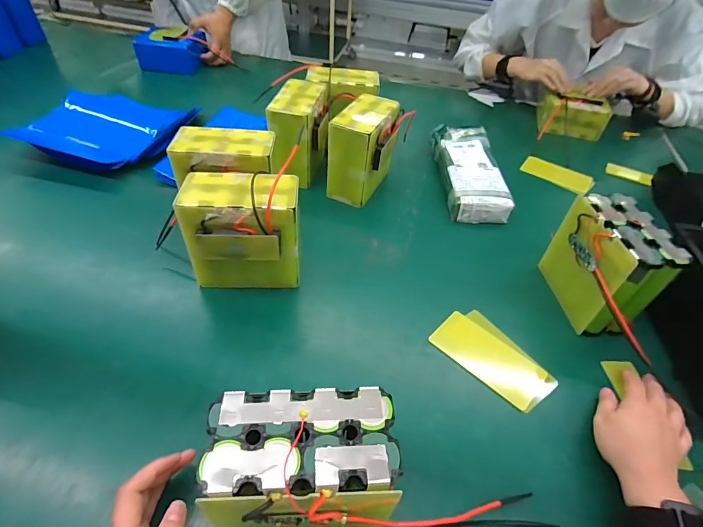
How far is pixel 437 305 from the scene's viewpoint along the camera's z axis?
552 mm

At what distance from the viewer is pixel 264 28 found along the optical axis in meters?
1.208

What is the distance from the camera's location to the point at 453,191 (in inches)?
27.15

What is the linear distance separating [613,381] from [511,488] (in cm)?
20.1

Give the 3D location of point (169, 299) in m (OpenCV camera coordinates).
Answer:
(-0.255, 0.050, 0.541)

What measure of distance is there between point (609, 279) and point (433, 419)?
27.1 centimetres

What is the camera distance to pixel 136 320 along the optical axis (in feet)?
1.677

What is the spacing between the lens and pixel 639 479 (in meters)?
0.349

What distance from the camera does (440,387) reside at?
0.464 metres

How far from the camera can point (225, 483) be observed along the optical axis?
9.98 inches

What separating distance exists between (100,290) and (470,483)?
1.718 feet

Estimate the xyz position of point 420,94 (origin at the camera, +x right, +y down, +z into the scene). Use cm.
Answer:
(19.3, -47.4, 108.5)

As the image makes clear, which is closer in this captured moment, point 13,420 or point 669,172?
point 13,420

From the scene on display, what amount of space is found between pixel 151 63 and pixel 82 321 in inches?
32.95

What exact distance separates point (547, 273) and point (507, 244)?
90mm

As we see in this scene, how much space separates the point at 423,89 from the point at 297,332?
2.873 feet

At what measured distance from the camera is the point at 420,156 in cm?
84.5

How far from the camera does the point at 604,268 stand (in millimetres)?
475

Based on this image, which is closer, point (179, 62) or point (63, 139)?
point (63, 139)

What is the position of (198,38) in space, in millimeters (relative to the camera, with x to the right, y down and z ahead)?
(-423, -624, 1072)

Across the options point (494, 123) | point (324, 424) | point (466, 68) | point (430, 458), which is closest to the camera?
point (324, 424)

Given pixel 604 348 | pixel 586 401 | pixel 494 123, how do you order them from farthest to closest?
pixel 494 123 → pixel 604 348 → pixel 586 401
